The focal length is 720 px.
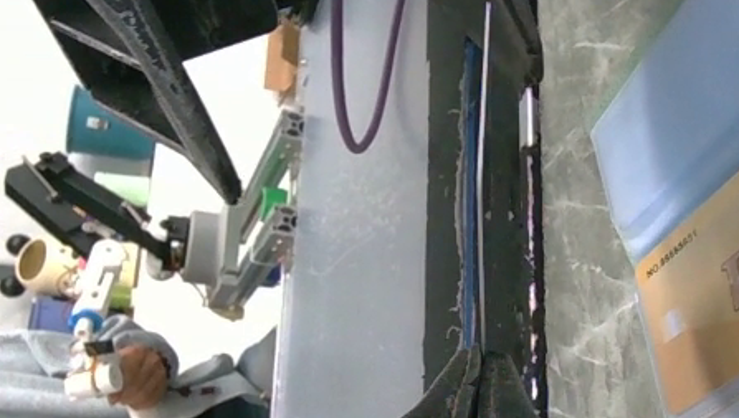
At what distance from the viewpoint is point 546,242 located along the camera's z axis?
0.312 metres

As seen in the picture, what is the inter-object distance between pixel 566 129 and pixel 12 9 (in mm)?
2978

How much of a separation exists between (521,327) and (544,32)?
0.477 feet

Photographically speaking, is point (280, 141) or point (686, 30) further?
point (280, 141)

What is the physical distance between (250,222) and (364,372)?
614 mm

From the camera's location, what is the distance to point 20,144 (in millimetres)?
2802

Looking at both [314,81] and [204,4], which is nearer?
[204,4]

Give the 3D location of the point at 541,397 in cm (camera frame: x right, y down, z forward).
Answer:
(7.3, 8.0, 29.3)

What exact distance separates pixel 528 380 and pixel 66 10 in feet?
0.703

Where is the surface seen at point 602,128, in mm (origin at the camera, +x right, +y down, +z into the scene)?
(88, -31, 265)

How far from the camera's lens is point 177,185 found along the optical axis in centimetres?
272.0

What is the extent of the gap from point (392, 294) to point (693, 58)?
0.983ft

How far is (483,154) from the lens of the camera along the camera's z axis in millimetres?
381

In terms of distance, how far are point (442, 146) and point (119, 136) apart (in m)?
2.544

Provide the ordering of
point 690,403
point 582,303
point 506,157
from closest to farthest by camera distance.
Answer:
point 690,403 < point 582,303 < point 506,157

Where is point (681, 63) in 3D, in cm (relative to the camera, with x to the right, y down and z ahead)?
(10.2, -4.8, 22.6)

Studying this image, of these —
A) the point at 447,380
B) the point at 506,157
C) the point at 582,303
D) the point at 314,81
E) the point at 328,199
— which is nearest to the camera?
the point at 447,380

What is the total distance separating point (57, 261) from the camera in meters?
2.643

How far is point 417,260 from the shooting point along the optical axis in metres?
0.452

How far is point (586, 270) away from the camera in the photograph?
27.9 cm

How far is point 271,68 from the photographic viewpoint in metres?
2.993

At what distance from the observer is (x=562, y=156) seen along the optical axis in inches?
12.32

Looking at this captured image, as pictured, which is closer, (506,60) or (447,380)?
(447,380)
